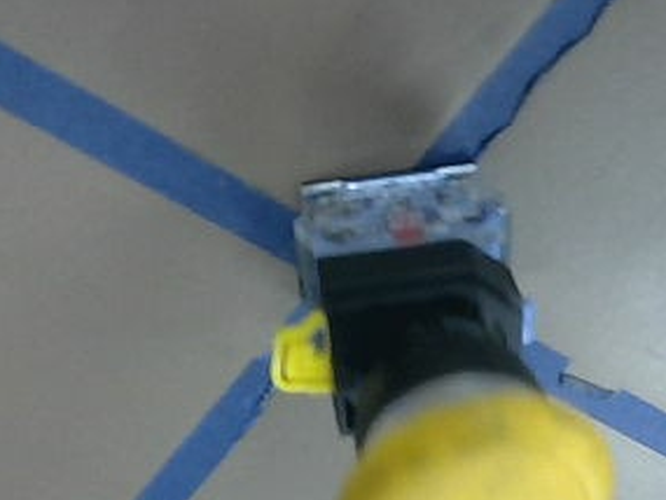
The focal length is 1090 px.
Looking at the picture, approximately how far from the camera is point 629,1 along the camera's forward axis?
187mm

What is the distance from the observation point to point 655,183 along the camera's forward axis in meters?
0.209

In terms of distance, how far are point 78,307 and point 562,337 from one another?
0.097 m

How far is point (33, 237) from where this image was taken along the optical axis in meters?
0.199

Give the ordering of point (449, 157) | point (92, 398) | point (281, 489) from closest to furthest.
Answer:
point (449, 157)
point (92, 398)
point (281, 489)

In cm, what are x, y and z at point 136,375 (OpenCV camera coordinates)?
(-3.8, 2.5, 21.9)

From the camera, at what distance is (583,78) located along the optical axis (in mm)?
194

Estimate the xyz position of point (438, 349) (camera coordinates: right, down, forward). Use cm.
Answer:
(1.5, 1.4, 15.7)

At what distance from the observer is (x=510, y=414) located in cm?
14.0

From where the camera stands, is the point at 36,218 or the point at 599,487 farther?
the point at 36,218

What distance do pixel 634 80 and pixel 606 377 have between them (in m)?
0.072

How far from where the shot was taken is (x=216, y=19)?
181 mm

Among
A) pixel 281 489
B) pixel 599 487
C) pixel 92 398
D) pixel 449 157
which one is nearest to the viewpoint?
pixel 599 487

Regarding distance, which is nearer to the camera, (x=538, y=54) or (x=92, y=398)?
(x=538, y=54)

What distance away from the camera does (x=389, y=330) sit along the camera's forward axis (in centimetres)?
16.9

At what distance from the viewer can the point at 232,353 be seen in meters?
0.219

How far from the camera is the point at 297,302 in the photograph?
214 millimetres

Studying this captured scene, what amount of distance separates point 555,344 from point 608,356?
14 mm

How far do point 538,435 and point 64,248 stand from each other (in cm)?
10.0

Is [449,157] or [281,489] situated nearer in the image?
[449,157]

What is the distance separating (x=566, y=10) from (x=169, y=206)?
77 mm

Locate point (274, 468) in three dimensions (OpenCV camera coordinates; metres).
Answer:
(-0.013, 0.047, 0.238)

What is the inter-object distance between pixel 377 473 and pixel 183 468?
101mm
